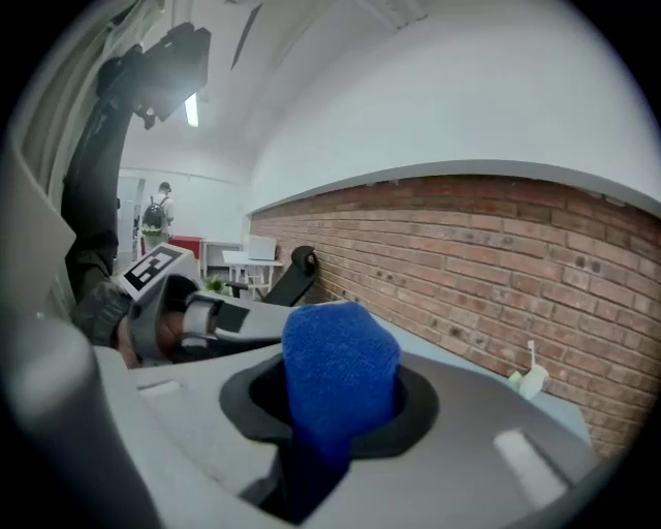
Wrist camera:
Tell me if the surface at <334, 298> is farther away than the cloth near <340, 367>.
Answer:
yes
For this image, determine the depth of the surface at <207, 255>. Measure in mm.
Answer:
2971
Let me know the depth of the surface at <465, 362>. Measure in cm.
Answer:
41.7
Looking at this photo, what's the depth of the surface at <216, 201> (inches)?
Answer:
115.1
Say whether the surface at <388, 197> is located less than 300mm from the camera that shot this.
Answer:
no
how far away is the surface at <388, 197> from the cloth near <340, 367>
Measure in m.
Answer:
0.821
